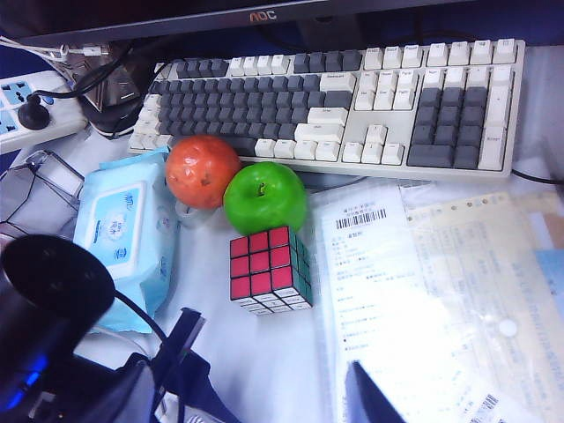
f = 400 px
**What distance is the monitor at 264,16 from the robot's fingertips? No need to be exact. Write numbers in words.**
two hundred seventy-eight millimetres

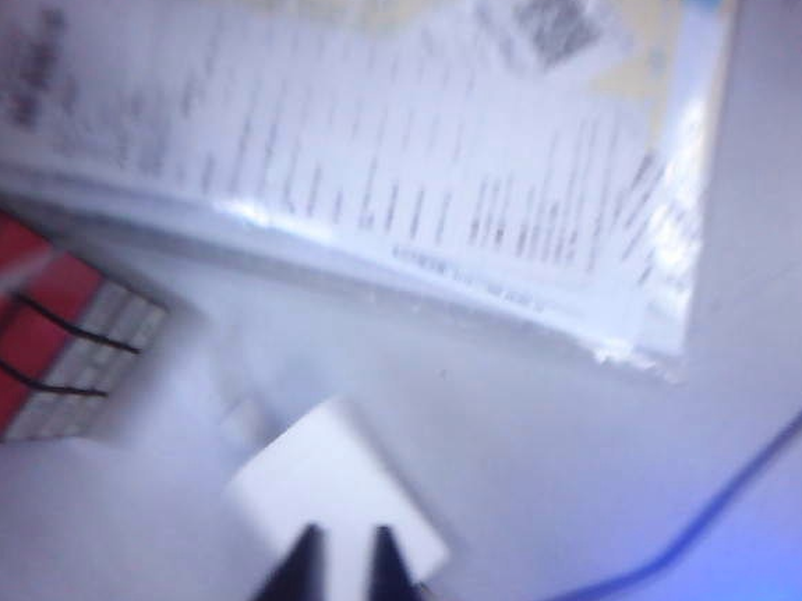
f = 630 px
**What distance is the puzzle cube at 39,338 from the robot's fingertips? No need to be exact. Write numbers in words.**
one hundred thirty-nine millimetres

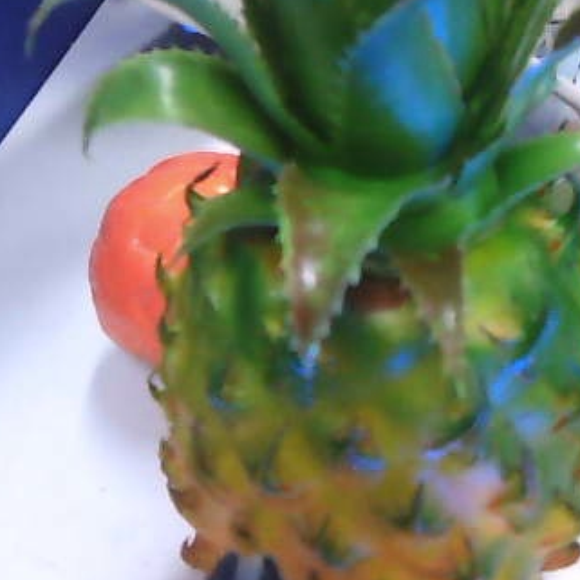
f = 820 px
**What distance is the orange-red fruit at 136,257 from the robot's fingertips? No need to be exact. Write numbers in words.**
one hundred sixty-three millimetres

